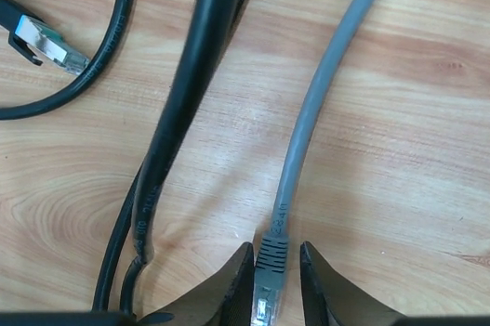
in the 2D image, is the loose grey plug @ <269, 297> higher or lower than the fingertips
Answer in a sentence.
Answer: In the 2D image, the loose grey plug @ <269, 297> appears lower than the fingertips.
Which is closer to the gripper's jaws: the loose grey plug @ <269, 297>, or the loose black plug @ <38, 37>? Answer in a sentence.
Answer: Between the loose black plug @ <38, 37> and the loose grey plug @ <269, 297>, the end-of-arm tool is nearest to the loose grey plug.
